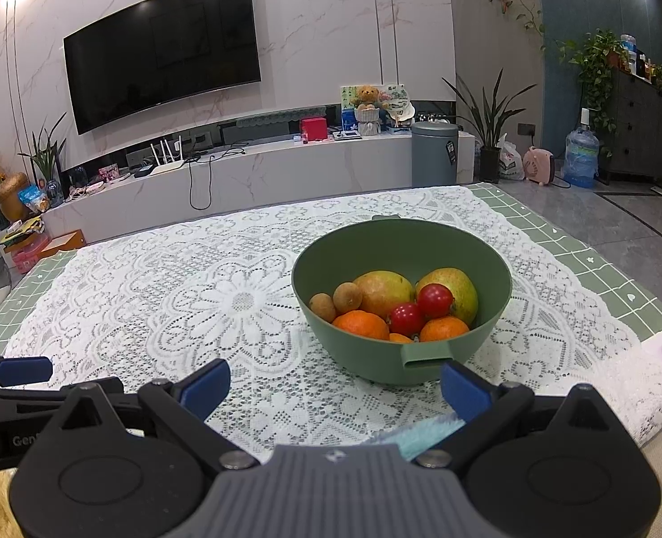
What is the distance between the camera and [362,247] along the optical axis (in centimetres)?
37.7

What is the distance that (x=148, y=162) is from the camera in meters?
1.83

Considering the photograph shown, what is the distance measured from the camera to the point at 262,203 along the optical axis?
1843 mm

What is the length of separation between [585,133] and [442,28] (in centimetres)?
123.5

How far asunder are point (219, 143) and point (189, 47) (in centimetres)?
65.6

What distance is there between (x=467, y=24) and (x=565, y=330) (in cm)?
219.2

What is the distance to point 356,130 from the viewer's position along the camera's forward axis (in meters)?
1.89

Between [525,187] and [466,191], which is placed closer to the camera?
[466,191]

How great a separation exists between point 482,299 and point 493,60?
7.275ft

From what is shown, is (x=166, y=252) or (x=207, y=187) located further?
(x=207, y=187)

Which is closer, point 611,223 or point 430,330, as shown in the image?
point 430,330

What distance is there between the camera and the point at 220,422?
10.20 inches

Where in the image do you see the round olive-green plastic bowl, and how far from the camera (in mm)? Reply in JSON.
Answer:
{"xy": [494, 269], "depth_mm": 297}

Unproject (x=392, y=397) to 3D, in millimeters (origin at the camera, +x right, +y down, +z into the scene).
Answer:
(53, 110, 271)

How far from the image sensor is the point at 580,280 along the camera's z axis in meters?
0.38

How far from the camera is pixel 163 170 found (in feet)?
5.57

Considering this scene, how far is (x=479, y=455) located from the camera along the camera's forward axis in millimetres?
58

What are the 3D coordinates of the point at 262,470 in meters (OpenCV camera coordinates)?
(-0.012, 0.035, 0.051)
